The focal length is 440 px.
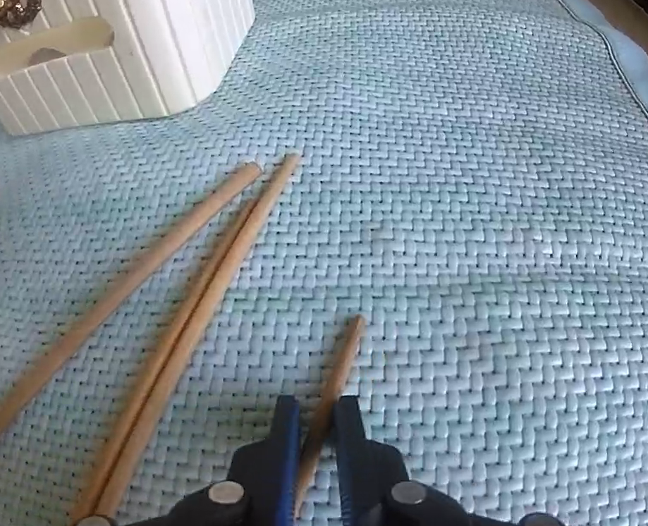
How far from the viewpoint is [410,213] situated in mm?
166

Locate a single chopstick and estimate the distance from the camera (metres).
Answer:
[343, 364], 0.134 metres

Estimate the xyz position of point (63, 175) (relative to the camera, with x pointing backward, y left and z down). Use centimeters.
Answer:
(-19.2, 13.4, -4.8)

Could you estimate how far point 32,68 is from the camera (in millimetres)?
175

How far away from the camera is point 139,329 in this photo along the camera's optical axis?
0.14m

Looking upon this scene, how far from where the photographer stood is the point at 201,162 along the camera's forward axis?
0.607 feet

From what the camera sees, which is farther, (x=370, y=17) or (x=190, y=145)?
(x=370, y=17)

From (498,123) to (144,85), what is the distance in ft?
0.57

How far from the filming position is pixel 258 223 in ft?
0.54

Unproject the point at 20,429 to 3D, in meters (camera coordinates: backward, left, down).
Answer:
(-0.125, 0.114, 0.060)

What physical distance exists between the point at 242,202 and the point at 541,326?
0.401ft

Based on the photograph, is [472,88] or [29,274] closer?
[29,274]

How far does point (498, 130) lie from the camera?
0.19 meters

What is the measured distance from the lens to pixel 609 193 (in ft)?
0.55

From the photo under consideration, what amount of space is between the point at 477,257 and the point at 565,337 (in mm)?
44

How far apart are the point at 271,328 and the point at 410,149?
0.329 feet

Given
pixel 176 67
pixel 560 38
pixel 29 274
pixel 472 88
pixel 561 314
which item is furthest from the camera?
pixel 560 38

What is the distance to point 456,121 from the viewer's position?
0.641 feet
